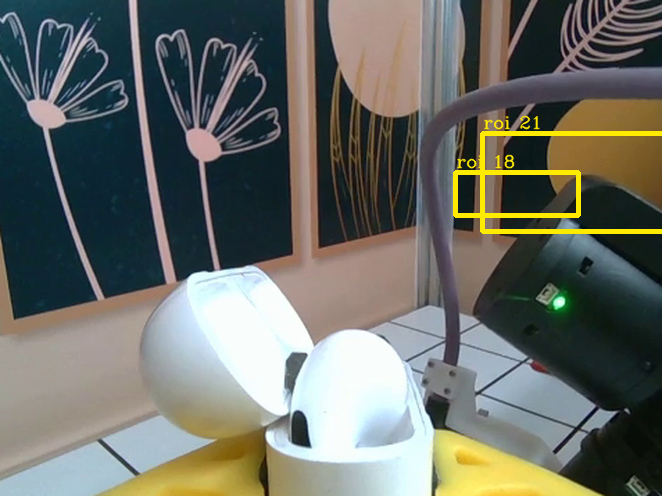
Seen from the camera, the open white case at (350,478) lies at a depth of 59 mm.
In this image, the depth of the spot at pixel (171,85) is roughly 527 mm.
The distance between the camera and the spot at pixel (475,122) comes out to 789 mm.
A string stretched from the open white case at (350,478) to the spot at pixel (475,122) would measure 785 mm.
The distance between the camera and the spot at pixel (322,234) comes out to 699 mm.
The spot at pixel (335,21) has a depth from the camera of 665 mm.
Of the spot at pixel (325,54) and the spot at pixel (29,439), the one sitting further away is the spot at pixel (325,54).
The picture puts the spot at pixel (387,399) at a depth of 73 mm.
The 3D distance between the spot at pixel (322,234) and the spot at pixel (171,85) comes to 261 mm.
